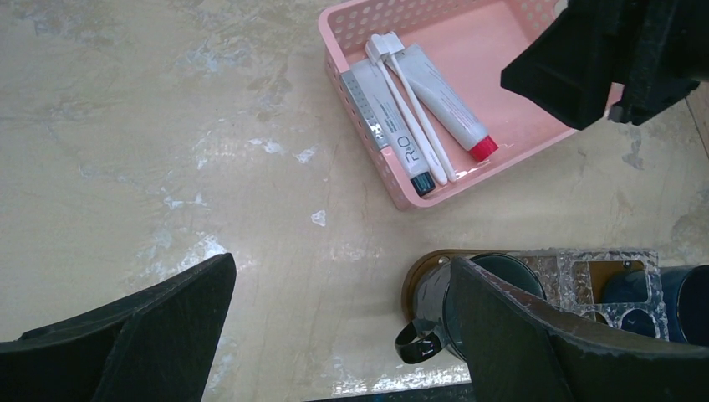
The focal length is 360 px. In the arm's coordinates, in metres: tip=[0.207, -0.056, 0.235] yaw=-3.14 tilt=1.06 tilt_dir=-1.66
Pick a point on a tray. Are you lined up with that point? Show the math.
Tray: at (473, 33)
Going straight down, the gripper lands at: (315, 273)
Offset right in the picture ≈ 0.190 m
Offset up in the picture ≈ 0.303 m
Picture right, in the arm's axes = (cos(yaw), sin(yaw)) = (cos(-3.14), sin(-3.14)) = (-1.000, -0.002)
Picture up, in the arm's axes = (-sin(yaw), cos(yaw)) = (0.002, -1.000)
Move = offset right * picture right + offset up * picture up = 0.190 * (-1.000, -0.002) + 0.303 * (0.002, -1.000) = (-0.189, -0.303) m
Target = tip + move = (0.207, -0.056) + (-0.189, -0.303) = (0.018, -0.359) m
Distance to move = sqrt((-0.189)^2 + (-0.303)^2) = 0.357 m
Lined up (within 0.02 m)? 0.357 >= 0.02, so no
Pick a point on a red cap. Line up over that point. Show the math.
Red cap: at (481, 151)
Going straight down, the gripper lands at: (315, 273)
Offset right in the picture ≈ 0.178 m
Offset up in the picture ≈ 0.136 m
Picture right, in the arm's axes = (cos(yaw), sin(yaw)) = (cos(-3.14), sin(-3.14)) = (-1.000, -0.002)
Picture up, in the arm's axes = (-sin(yaw), cos(yaw)) = (0.002, -1.000)
Move = offset right * picture right + offset up * picture up = 0.178 * (-1.000, -0.002) + 0.136 * (0.002, -1.000) = (-0.178, -0.136) m
Target = tip + move = (0.207, -0.056) + (-0.178, -0.136) = (0.029, -0.192) m
Distance to move = sqrt((-0.178)^2 + (-0.136)^2) = 0.224 m
Lined up to begin with (within 0.02 m)? 0.224 >= 0.02, so no
